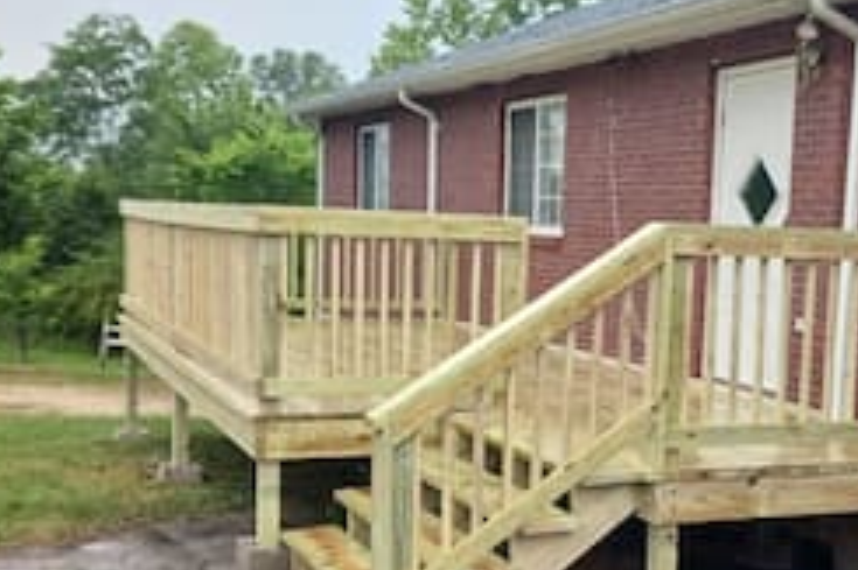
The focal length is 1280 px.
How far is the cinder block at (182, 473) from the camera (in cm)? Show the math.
Opposite edges: (154, 471), (203, 473)
Physical size ≈ 34.1 cm
Apparent size = sqrt((203 - 154)^2 + (473 - 471)^2) = 49 px
Distance = focal length * physical size / apparent size = 1280 * 34.1 / 49 = 890.8 cm
